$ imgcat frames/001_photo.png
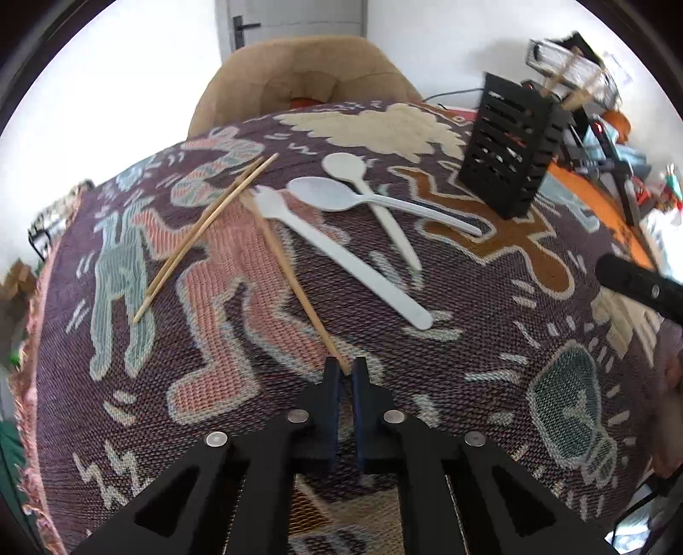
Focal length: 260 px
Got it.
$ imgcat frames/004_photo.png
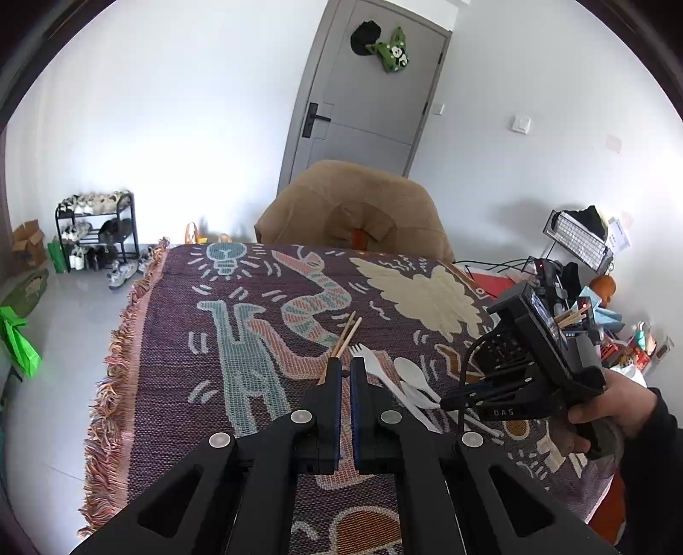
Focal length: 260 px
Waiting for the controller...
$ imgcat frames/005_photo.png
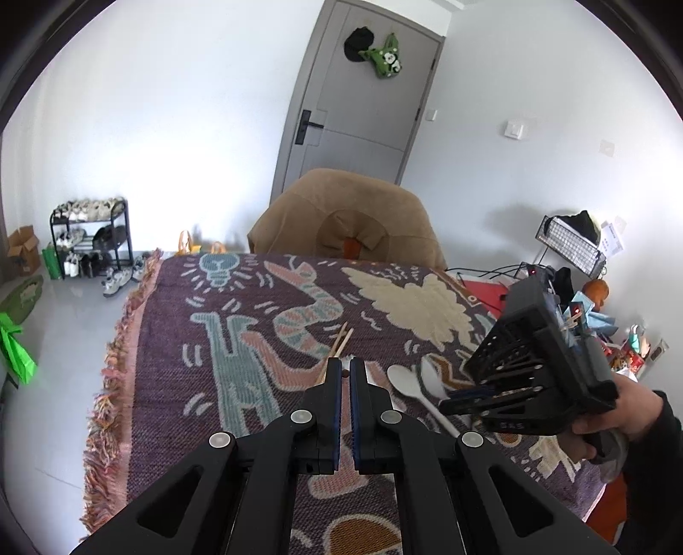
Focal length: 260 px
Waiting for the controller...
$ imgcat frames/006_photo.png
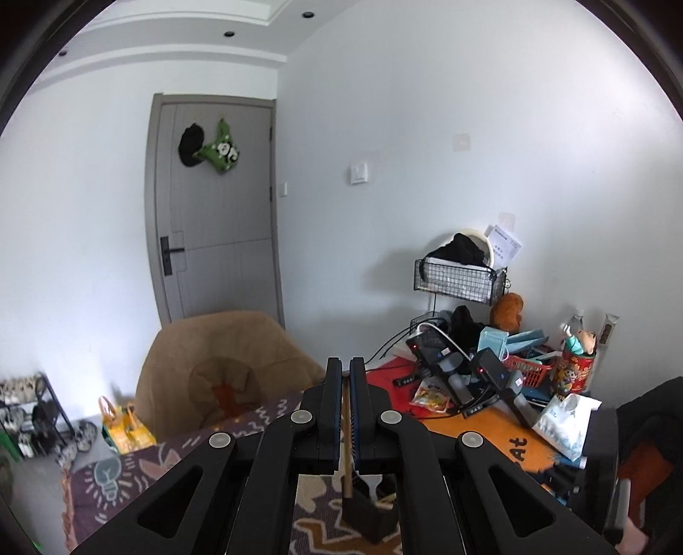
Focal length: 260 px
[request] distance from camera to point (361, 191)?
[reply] 108.1 cm
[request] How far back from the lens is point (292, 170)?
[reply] 146.2 cm
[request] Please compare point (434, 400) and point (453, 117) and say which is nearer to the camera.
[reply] point (434, 400)
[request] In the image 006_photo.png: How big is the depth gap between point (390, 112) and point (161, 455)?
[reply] 49.0 cm
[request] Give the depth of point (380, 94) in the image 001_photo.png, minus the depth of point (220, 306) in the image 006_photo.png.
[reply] -113.1 cm
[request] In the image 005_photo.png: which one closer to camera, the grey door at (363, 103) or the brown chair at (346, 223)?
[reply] the brown chair
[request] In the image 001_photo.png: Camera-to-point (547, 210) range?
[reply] 22.1 cm
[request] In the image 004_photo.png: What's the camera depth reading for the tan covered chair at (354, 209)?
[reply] 73.7 cm
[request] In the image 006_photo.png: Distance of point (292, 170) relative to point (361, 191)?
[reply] 62.7 cm
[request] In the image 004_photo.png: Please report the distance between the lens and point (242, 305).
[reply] 35.2 cm
